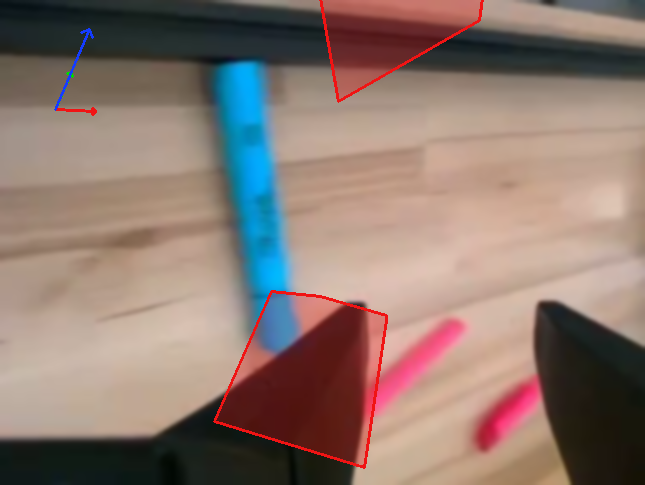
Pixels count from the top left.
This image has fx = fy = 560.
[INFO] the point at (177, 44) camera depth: 0.205 m.
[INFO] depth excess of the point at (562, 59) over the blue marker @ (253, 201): 0.083 m.
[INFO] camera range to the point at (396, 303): 0.289 m.
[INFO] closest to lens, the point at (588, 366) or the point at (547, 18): The point at (588, 366).
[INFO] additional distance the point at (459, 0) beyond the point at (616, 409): 0.210 m.
